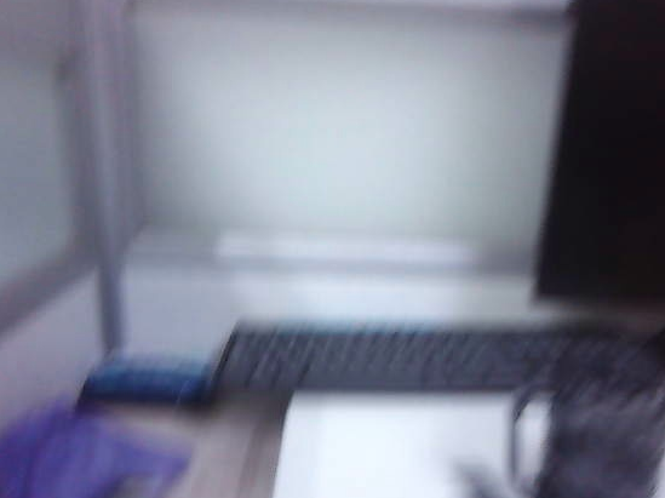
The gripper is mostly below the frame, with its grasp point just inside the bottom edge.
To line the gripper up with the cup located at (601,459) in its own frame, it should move 6.1 in to the right and 7.3 in down.
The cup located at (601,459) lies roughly 11.8 in from the fingertips.
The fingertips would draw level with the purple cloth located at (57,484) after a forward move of 8.5 in.
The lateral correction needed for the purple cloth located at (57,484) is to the left.
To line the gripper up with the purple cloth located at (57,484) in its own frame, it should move 8.5 in to the left and 10.4 in down.
